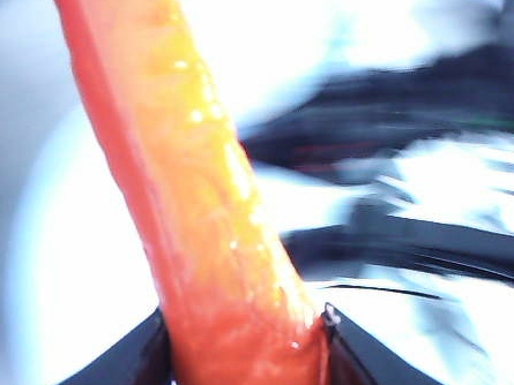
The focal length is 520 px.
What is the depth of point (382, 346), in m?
0.10
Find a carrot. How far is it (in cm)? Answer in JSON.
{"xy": [181, 202], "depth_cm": 11.4}
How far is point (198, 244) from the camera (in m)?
0.11
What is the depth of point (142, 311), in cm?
43.3
